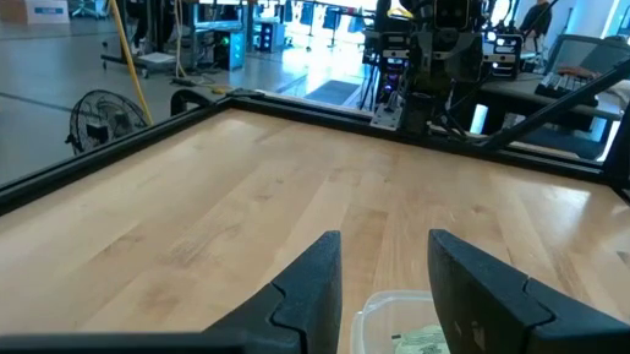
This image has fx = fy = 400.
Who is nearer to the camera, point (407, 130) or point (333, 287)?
point (333, 287)

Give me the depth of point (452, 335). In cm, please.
8.8

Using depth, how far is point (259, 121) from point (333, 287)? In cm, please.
69.8

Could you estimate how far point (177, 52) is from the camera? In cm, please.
408.5

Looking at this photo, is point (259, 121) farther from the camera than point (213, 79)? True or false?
False

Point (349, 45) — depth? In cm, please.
433.9

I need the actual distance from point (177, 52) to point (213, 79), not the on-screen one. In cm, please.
58.7

